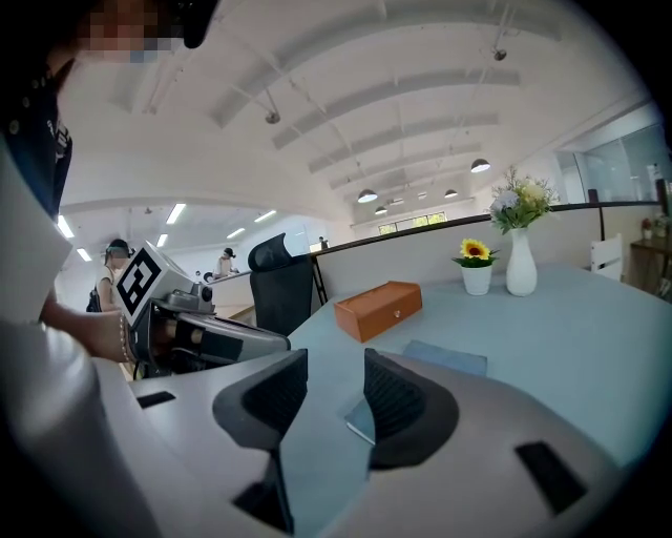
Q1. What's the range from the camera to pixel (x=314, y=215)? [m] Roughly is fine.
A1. 4.48 meters.

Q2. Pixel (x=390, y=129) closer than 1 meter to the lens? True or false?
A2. False.

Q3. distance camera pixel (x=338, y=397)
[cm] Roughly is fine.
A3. 22 centimeters.

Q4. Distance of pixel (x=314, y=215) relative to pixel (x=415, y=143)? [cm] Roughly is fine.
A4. 348 centimeters.

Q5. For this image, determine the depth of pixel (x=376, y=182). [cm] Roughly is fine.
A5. 491 centimeters.

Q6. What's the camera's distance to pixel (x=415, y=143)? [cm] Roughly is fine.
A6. 326 centimeters.

